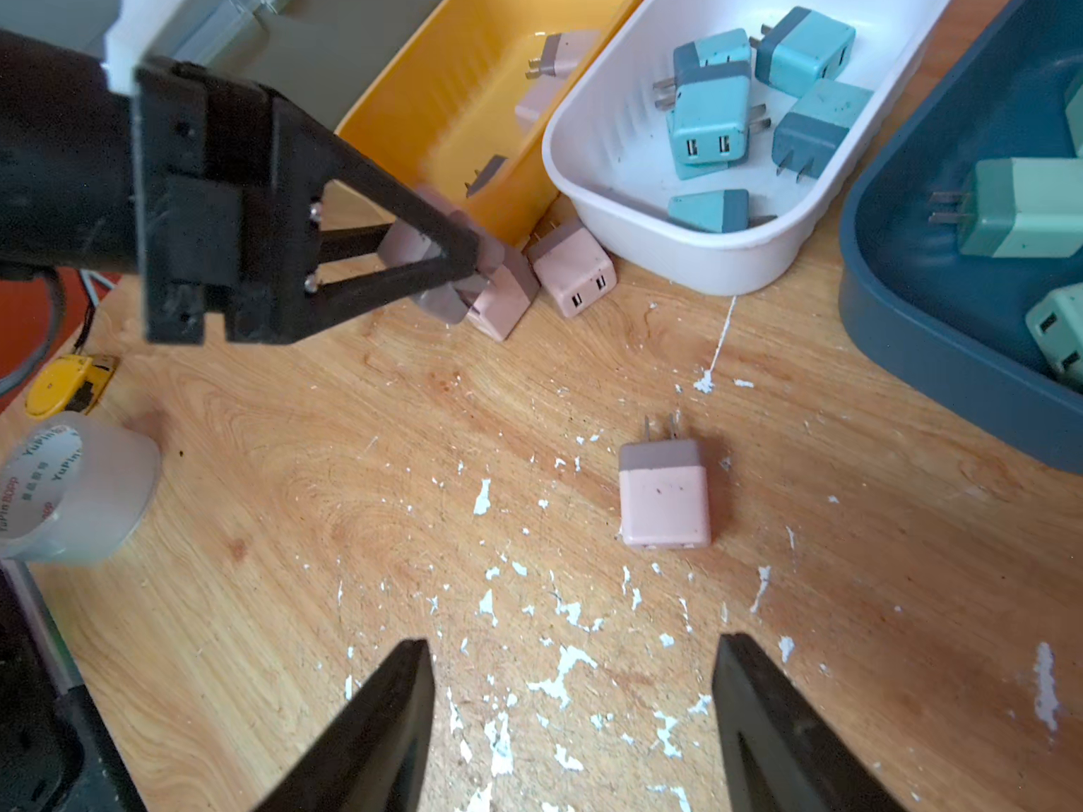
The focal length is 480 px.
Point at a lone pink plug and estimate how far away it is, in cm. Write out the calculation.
Position in the image: (664, 496)
Endpoints: (619, 483), (706, 480)
Span in pixels = sqrt((706 - 619)**2 + (483 - 480)**2) = 87 px
Real span ~ 4.1 cm
Depth = focal length * real span / span in pixels = 480 * 4.1 / 87 = 22.6 cm
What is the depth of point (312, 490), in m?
0.313
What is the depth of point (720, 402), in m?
0.260
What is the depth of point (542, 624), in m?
0.241
